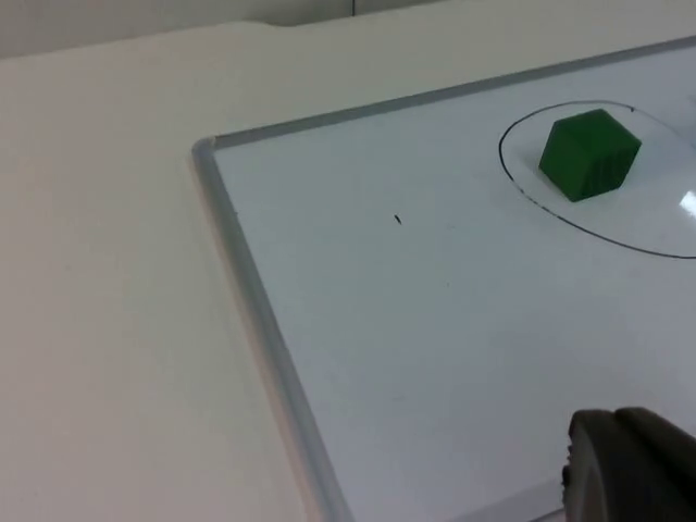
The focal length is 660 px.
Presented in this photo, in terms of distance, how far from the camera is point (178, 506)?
1.257 ft

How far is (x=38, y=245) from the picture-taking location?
0.511m

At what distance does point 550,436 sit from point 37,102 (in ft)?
1.748

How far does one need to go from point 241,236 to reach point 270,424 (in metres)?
0.165

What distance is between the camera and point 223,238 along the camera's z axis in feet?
1.705

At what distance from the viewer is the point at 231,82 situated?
0.657 metres

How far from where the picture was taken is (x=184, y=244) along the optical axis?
1.692 ft

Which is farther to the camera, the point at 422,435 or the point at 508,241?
the point at 508,241

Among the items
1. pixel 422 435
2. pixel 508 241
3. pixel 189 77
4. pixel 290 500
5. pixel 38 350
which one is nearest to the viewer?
pixel 290 500

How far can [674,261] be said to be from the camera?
1.688 feet

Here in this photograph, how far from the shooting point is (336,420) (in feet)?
1.376

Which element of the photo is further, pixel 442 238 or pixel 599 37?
pixel 599 37

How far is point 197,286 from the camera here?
48.9 cm

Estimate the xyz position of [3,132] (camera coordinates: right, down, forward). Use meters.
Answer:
(-0.310, -0.125, 0.597)

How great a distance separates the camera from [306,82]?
0.660 m

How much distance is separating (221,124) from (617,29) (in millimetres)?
446

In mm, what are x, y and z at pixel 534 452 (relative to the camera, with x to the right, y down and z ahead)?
(111, 110, 409)

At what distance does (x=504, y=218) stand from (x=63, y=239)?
1.134ft

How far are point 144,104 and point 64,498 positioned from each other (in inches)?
14.86

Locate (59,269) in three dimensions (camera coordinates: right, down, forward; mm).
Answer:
(-217, -3, 496)

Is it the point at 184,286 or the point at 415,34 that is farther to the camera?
the point at 415,34

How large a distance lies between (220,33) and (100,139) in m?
0.199

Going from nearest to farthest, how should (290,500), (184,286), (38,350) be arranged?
(290,500)
(38,350)
(184,286)
